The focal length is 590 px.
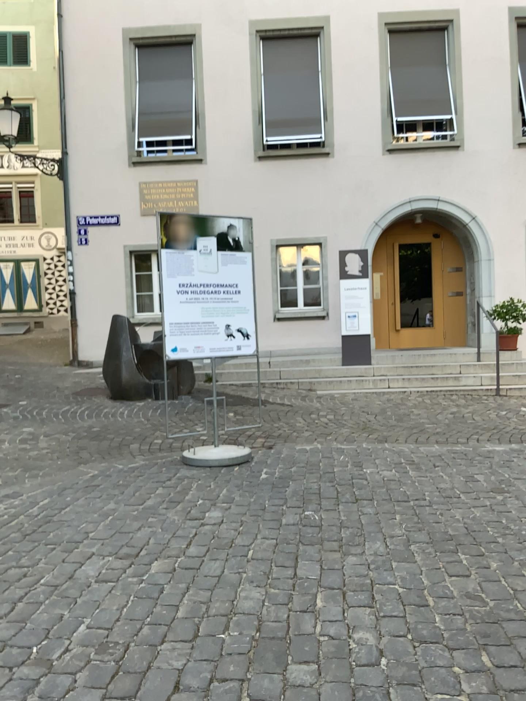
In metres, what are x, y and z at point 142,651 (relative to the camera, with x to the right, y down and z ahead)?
(-0.44, 1.14, 2.17)

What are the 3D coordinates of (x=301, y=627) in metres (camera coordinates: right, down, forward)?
(0.15, 1.11, 2.30)

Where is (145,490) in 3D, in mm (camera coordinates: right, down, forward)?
(-810, 1024, 4086)

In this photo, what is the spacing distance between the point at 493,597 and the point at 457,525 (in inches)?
32.0

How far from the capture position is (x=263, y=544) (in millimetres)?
3096

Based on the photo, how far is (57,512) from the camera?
11.9 feet

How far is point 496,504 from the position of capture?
12.0 feet

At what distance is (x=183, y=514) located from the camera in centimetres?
358

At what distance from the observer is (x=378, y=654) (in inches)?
83.0

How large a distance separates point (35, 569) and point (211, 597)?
92 cm

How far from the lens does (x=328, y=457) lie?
4.87 meters

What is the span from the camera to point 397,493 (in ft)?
12.9

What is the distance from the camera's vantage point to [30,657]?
7.04 ft

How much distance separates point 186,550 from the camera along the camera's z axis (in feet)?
9.96

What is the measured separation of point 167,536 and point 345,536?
0.97 meters
